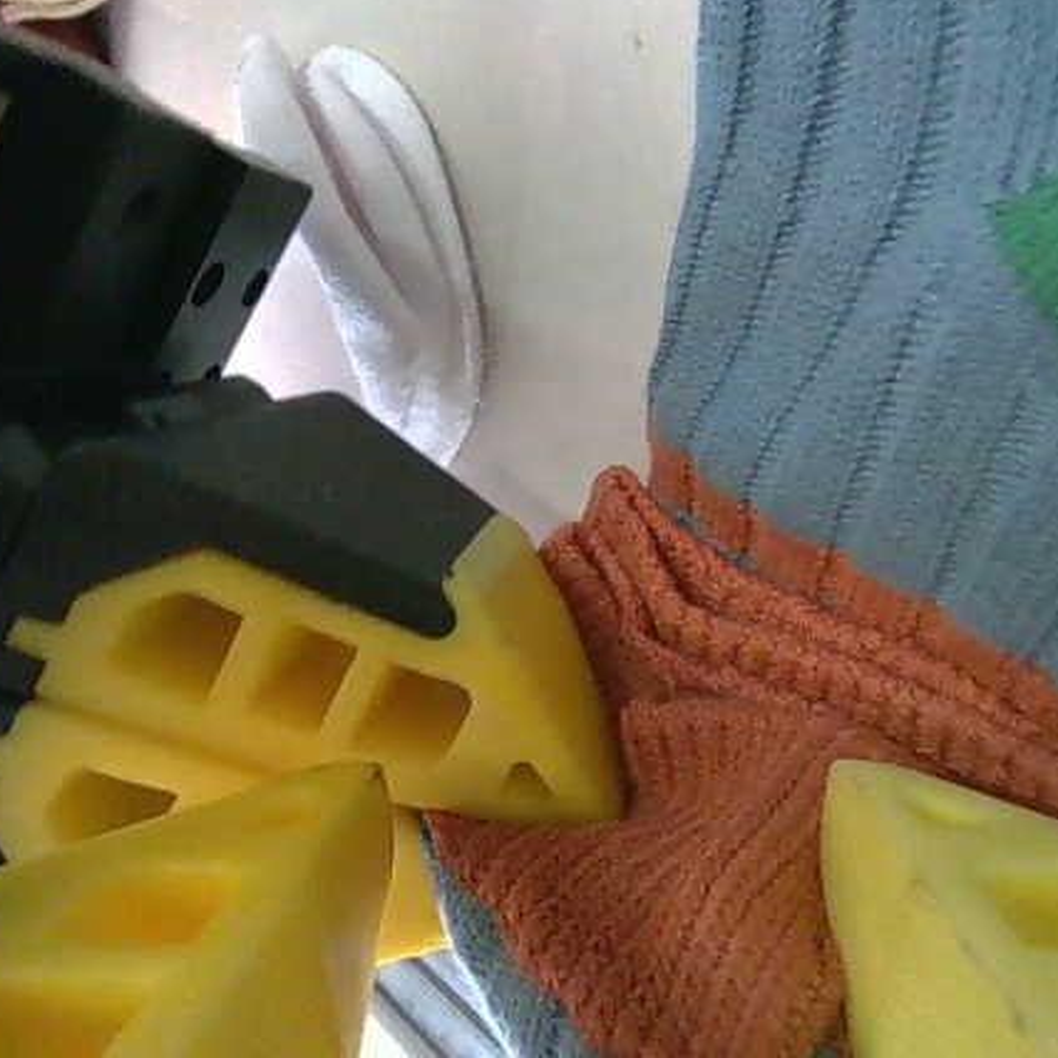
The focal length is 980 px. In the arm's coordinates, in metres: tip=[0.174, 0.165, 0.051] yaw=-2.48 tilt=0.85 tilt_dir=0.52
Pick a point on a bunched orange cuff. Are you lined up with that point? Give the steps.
Bunched orange cuff: at (773, 788)
Where the gripper would land if lowered vertically: (712, 748)
Offset right in the image: about 0.009 m
Offset up in the image: about 0.000 m
Image right, in the arm's axes = (cos(yaw), sin(yaw)) = (cos(-2.48), sin(-2.48)) = (-0.789, -0.614)
Image up, in the arm's axes = (-sin(yaw), cos(yaw)) = (0.614, -0.789)
Move = offset right * image right + offset up * image up = 0.009 * (-0.789, -0.614) + 0.000 * (0.614, -0.789) = (-0.007, -0.006) m
Target = tip + move = (0.174, 0.165) + (-0.007, -0.006) = (0.167, 0.159) m
Length of the move = sqrt((-0.007)^2 + (-0.006)^2) = 0.009 m
Lined up (within 0.02 m)? 0.009 < 0.02, so yes
